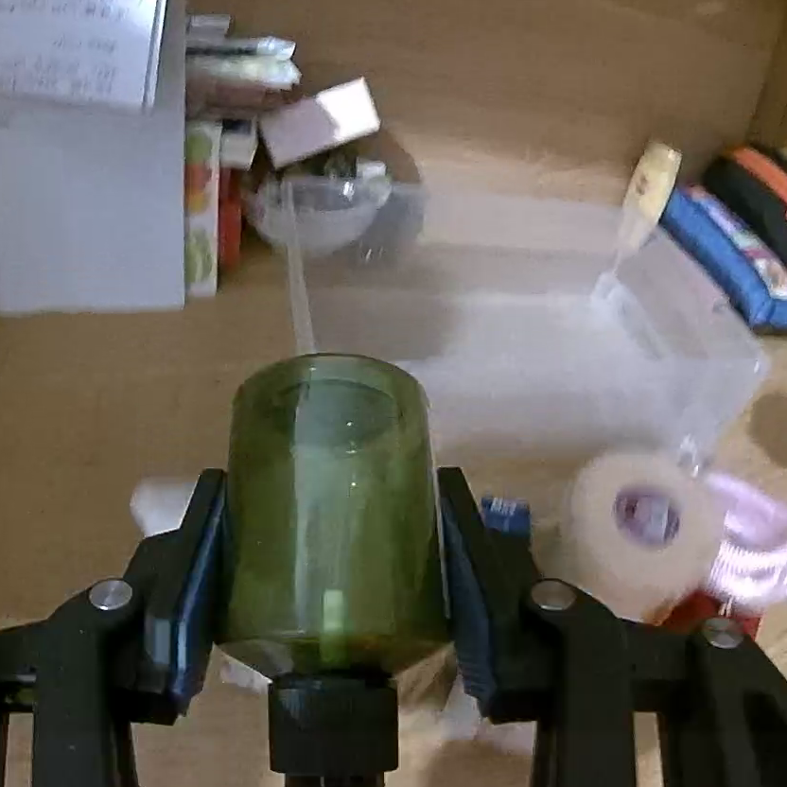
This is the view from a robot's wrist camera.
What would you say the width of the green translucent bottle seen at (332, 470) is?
roughly 35 millimetres
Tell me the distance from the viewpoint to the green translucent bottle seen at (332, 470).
Close to 92 millimetres.
